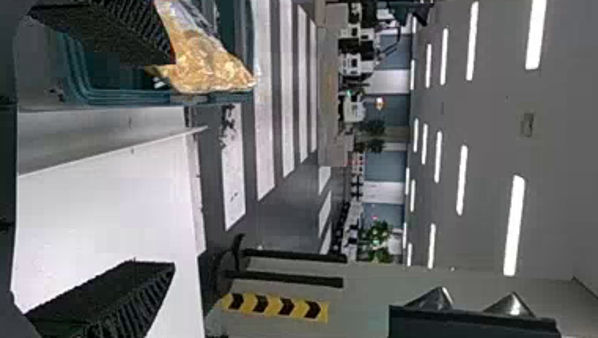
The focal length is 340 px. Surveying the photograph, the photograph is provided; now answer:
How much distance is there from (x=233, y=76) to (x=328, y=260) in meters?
2.539

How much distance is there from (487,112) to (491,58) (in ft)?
2.473

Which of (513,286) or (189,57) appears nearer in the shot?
(189,57)

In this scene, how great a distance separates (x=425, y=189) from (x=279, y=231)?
681.3 centimetres

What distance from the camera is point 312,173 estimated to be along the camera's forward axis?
20.253 feet

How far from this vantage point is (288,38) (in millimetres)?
4203

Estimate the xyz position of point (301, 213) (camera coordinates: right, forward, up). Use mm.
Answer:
(39, 5350, -687)

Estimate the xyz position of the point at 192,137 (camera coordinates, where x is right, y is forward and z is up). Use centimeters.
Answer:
(-64.0, 206.2, 19.1)

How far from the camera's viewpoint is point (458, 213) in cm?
630.1

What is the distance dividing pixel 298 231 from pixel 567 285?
328.0cm

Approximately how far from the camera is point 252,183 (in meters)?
3.126

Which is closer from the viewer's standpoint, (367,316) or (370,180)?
(367,316)

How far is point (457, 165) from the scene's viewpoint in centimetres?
651.8

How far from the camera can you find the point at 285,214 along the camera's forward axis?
4.390 meters

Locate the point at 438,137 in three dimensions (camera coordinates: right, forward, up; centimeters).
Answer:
(345.6, 840.4, 78.4)

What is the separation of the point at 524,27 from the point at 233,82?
449.1cm

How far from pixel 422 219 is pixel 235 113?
28.227 feet

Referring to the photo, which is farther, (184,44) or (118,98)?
(184,44)

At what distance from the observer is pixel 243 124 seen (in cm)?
284.8

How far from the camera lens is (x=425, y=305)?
170.0 centimetres

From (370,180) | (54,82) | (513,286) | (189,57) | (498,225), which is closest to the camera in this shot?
(54,82)

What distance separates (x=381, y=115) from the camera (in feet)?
43.795

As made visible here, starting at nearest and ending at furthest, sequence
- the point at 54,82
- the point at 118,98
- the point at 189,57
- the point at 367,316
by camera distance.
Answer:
the point at 54,82 < the point at 118,98 < the point at 189,57 < the point at 367,316
